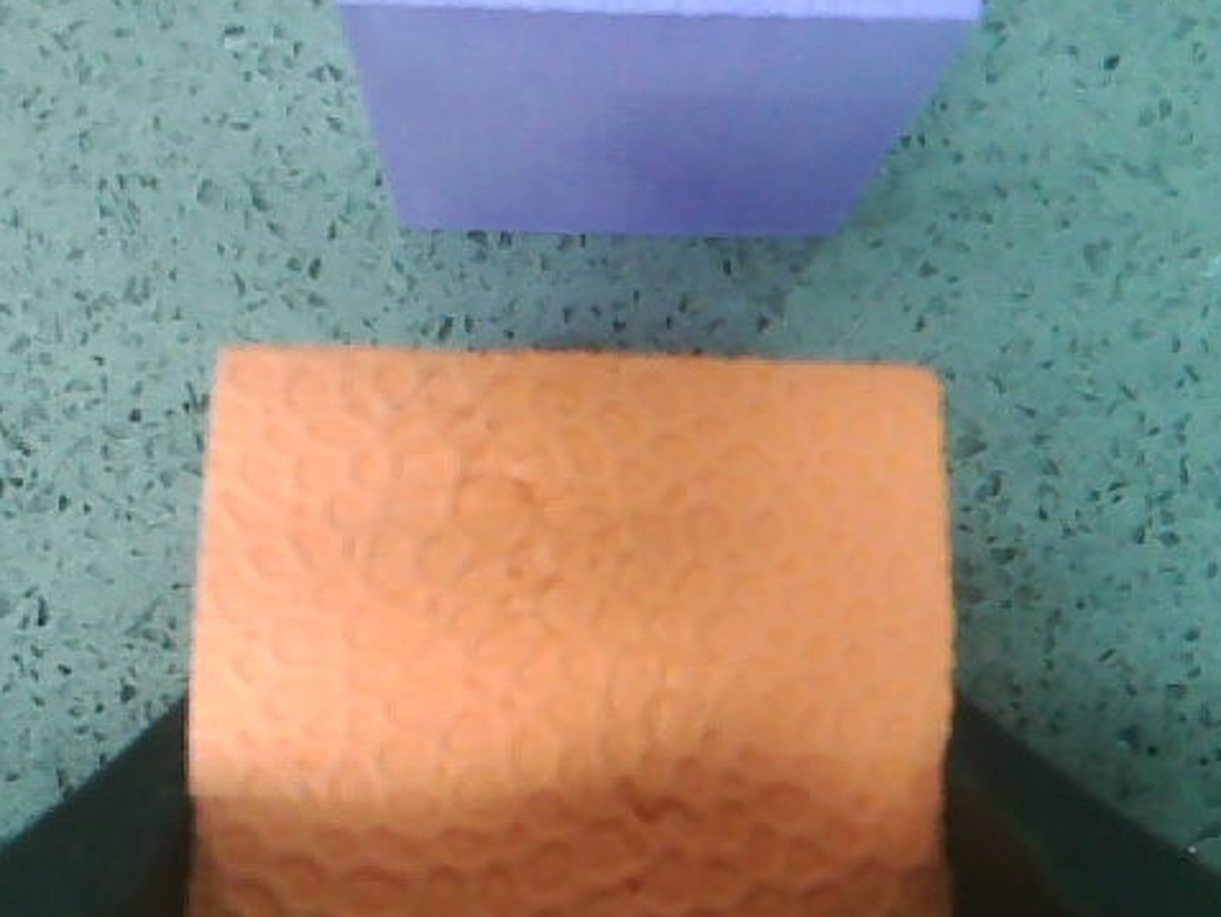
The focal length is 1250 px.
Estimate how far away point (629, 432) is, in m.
0.101
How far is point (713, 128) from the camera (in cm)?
14.0
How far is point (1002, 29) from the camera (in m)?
0.181
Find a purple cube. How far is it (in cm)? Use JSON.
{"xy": [583, 67], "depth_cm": 12.6}
